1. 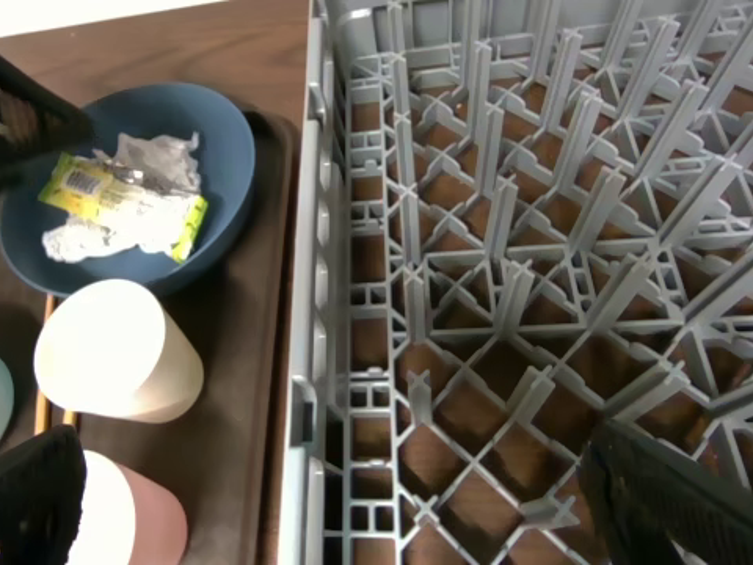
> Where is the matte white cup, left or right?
left
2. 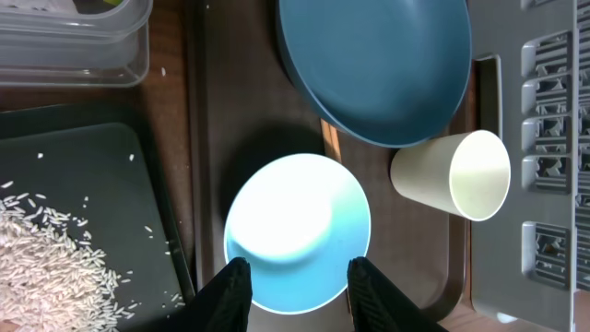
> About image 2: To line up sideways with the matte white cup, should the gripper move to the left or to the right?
right
